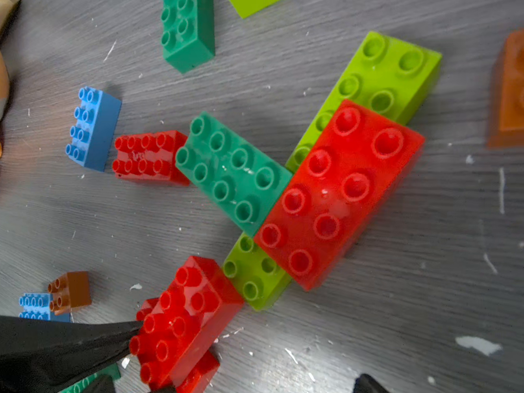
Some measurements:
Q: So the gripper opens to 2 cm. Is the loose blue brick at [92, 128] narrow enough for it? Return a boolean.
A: False
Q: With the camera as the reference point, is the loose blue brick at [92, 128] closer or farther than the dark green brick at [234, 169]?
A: Farther
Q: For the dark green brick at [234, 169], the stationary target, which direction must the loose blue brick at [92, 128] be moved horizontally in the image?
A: Right
